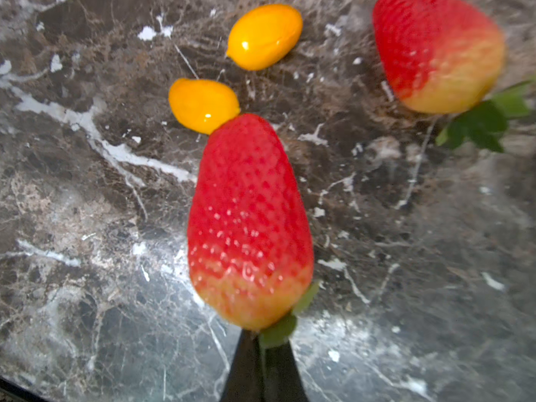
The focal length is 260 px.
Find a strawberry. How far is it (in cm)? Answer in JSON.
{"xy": [439, 41], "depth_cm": 9.7}
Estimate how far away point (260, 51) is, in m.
0.119
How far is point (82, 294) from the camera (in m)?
0.157
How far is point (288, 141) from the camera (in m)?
0.137
